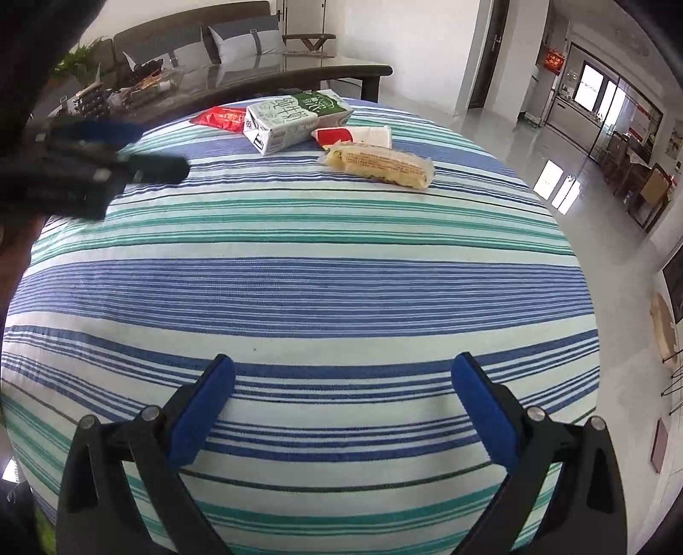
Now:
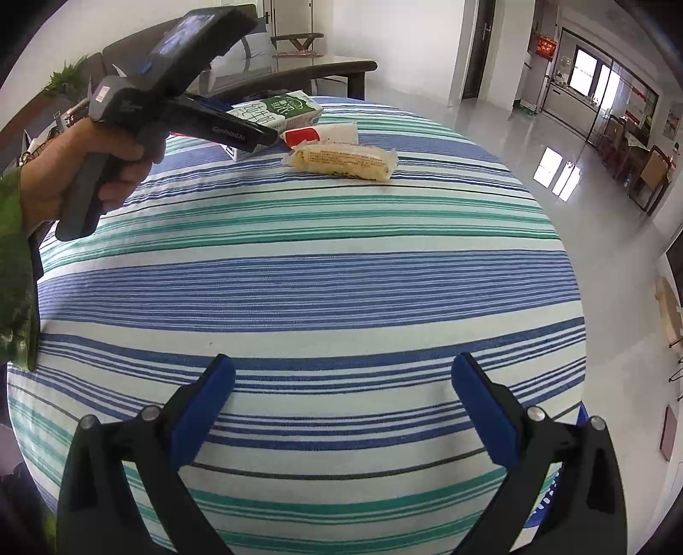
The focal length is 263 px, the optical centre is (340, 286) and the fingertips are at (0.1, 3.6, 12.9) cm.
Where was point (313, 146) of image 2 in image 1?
[350, 147]
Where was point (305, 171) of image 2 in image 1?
[341, 172]
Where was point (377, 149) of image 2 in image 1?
[416, 157]
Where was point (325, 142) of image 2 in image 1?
[361, 144]
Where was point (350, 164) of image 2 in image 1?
[389, 169]
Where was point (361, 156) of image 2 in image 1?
[400, 162]
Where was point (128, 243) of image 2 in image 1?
[145, 233]
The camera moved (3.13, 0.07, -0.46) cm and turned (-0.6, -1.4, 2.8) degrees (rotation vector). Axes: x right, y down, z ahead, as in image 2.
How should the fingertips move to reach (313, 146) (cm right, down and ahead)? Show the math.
Match in image 1: (350, 147)
Lens distortion: too large to triangulate
Depth ≈ 20.5 cm
Right of the camera ≈ -2.4 cm
Down from the camera ≈ -12.2 cm
Offset = (right, down, depth) - fingertips = (-2.4, -12.2, 20.5) - (0.1, 3.6, 12.9) = (-2.5, -15.8, 7.6) cm
Between the fingers? no
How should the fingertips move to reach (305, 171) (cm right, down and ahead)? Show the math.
Match in image 1: (341, 172)
Lens distortion: small
Without the rotation = (341, 172) rotated by (0.6, 1.4, -2.8) degrees = (342, 169)
Shift in x = 342 - 305 = 37 px
Pixels from centre = 342 - 340 = 2 px
Depth = (focal length · move right - pixels from centre · move ahead) / shift = (263 · 3.13 - 2 · (-0.46)) / 37 = (823.19 - (-0.92)) / 37 = 824.11 / 37 = 22.3 cm
Right of the camera ≈ -3.3 cm
Down from the camera ≈ -10.6 cm
Offset = (right, down, depth) - fingertips = (-3.3, -10.6, 22.3) - (0.1, 3.6, 12.9) = (-3.4, -14.2, 9.4) cm
Between the fingers? no
